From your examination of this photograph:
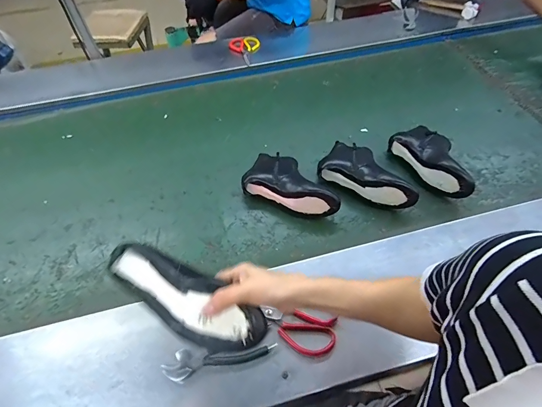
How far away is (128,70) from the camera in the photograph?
1.20 meters

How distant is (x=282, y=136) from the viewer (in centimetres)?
92.9

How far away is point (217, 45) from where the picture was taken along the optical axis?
4.080ft

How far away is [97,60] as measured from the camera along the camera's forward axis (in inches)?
47.93

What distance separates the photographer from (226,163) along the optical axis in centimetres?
88.2

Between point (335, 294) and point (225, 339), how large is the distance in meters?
0.14

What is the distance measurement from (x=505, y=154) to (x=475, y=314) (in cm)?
83.9

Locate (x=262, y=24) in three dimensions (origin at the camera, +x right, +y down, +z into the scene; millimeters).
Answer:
(-33, -709, 1278)

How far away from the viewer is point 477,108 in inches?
39.14

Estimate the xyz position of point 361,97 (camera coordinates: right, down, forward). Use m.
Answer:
(0.289, -0.340, 1.036)

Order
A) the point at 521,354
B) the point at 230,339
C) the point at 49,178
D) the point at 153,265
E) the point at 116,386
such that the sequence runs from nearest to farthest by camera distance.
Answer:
1. the point at 521,354
2. the point at 230,339
3. the point at 153,265
4. the point at 116,386
5. the point at 49,178

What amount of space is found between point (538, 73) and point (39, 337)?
1507 mm

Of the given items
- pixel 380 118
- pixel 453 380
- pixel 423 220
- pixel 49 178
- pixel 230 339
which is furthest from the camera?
pixel 380 118

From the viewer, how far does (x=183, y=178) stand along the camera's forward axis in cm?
84.0

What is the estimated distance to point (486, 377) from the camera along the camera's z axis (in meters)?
0.19

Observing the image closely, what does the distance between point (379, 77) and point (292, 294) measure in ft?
3.00

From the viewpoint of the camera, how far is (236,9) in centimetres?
135.1

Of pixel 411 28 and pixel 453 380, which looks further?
pixel 411 28

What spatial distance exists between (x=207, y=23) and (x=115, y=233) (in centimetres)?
104.6

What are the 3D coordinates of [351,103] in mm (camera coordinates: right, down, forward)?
(252, -317, 1020)

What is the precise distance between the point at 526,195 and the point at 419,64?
1.868 ft

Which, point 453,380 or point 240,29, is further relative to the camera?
point 240,29

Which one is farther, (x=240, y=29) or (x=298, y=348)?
(x=240, y=29)
